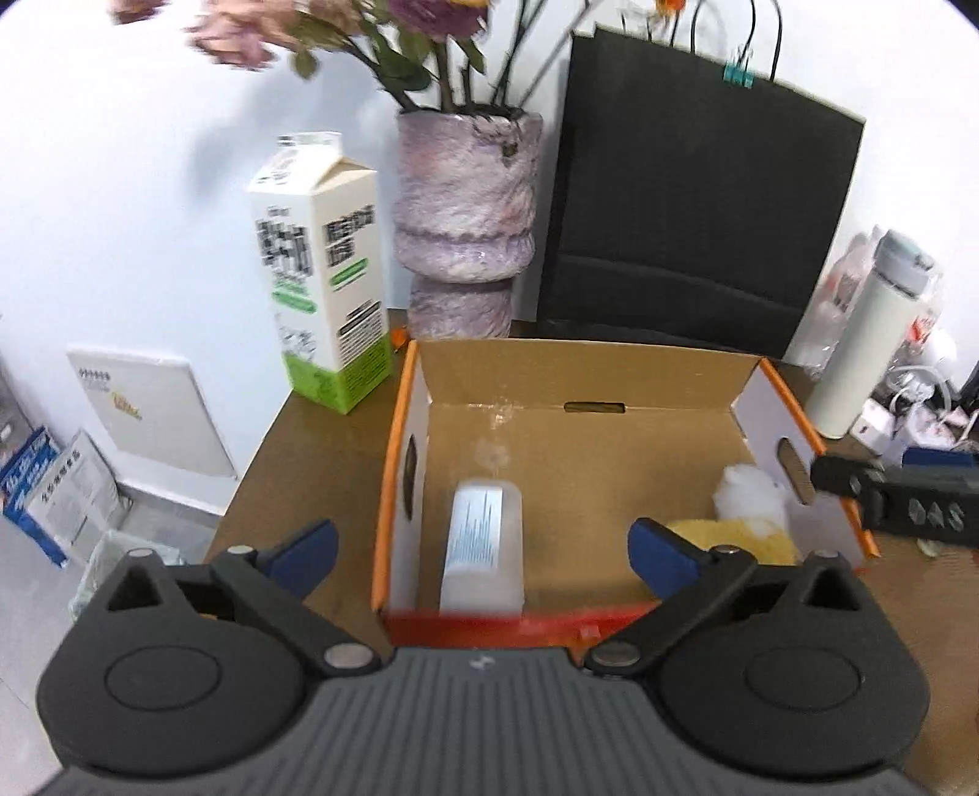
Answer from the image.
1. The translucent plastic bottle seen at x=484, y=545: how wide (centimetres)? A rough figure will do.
approximately 4 centimetres
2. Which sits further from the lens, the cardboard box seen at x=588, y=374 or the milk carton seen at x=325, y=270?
the cardboard box
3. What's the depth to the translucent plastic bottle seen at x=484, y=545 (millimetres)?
approximately 229 millimetres
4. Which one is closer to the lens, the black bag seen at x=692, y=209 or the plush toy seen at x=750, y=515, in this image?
the plush toy
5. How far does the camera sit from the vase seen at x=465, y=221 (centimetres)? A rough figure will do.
approximately 34 centimetres
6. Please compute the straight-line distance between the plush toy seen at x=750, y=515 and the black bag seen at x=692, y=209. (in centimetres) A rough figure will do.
approximately 24 centimetres
